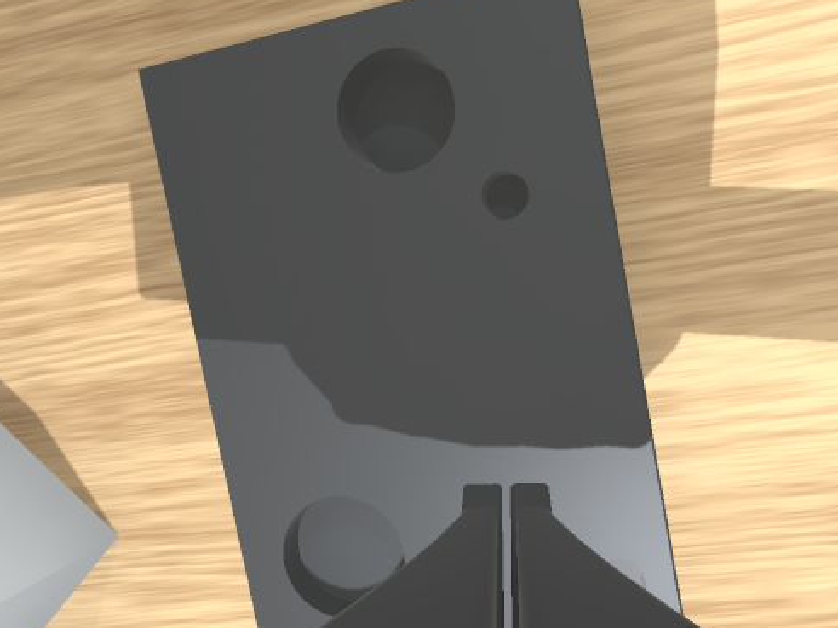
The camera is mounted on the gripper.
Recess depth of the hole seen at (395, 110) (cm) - 1 centimeter
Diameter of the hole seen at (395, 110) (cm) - 2 centimeters
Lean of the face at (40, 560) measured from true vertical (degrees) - 0°
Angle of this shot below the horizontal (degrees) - 75°
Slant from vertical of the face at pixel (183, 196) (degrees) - 90°
